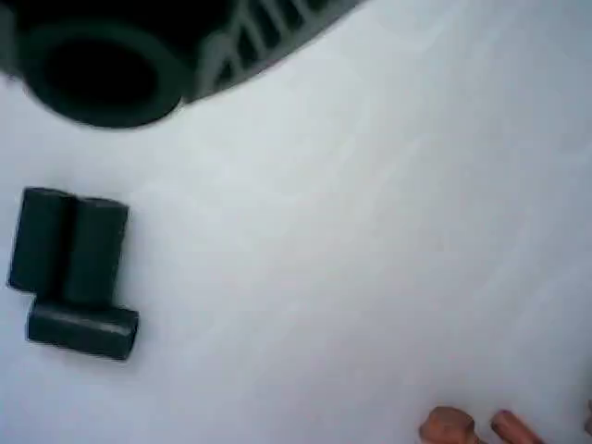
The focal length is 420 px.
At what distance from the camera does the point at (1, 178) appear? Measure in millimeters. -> 298 mm.
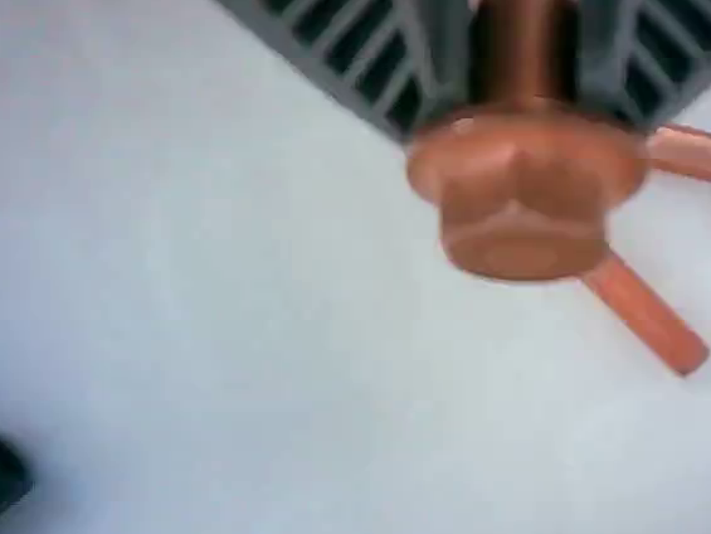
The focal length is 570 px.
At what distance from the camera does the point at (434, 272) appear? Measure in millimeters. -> 246 mm.
